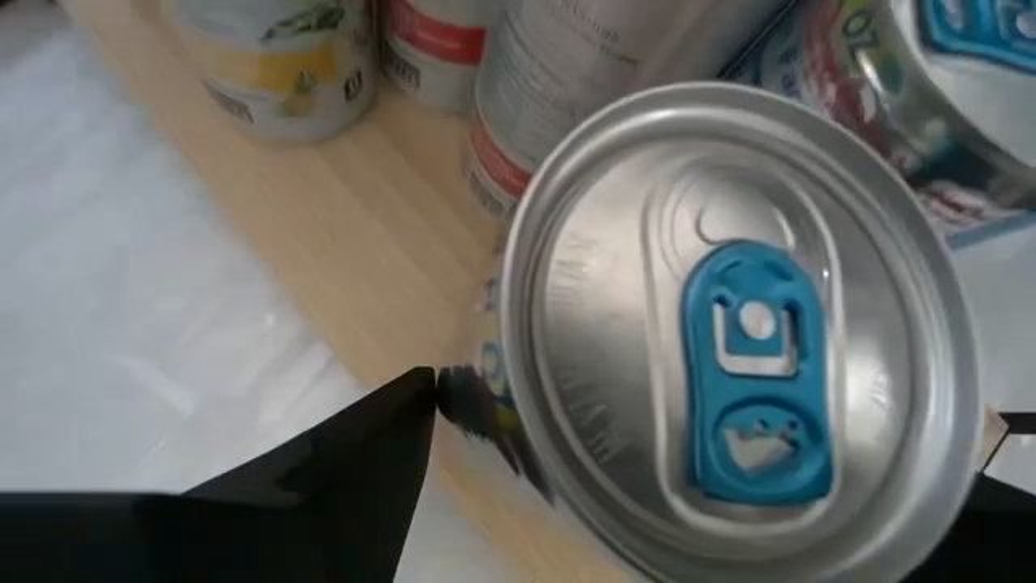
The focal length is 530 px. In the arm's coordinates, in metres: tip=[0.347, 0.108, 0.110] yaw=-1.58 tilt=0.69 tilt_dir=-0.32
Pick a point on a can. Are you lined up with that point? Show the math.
Can: at (729, 326)
Going straight down, the gripper lands at: (571, 387)
Gap right in the image ≈ -0.001 m
Gap up in the image ≈ -0.001 m
Image right, in the arm's axes = (cos(yaw), sin(yaw)) = (cos(-1.58), sin(-1.58)) = (-0.009, -1.000)
Image up, in the arm's axes = (-sin(yaw), cos(yaw)) = (1.000, -0.009)
Move = gap right × image right + gap up × image up = -0.001 × (-0.009, -1.000) + (-0.001) × (1.000, -0.009) = (-0.001, 0.001) m
Goal = tip + move = (0.347, 0.108) + (-0.001, 0.001) = (0.346, 0.109) m
Distance to move = √((-0.001)² + 0.001²) = 0.001 m
Lined up (within 0.02 m)? 0.001 < 0.02, so yes
